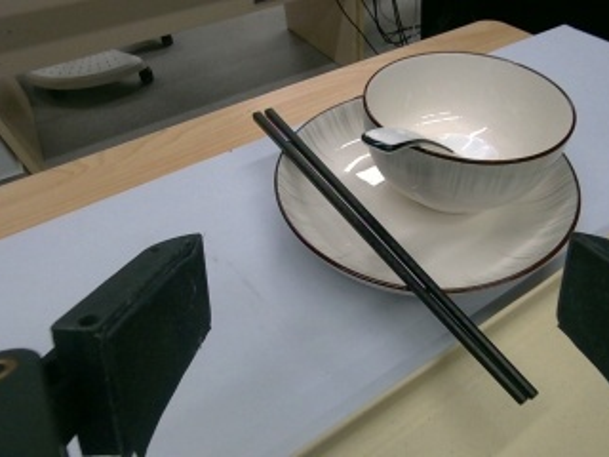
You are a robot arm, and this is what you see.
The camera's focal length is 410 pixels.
How far from the camera would you say pixel (136, 151) is? Use m.
I'd say 0.376 m.
How far from the camera would you say pixel (206, 103) is? Use m.
I'd say 1.499 m.
How far from the camera would you say pixel (444, 197) is? Use m.
I'd say 0.209 m.
How far from the camera would you say pixel (105, 151) is? Use m.
I'd say 0.380 m.
How far from the camera would you say pixel (275, 345) is? Use m.
I'd say 0.213 m.
How far from the camera would you say pixel (164, 195) is? Use m.
I'd say 0.302 m.
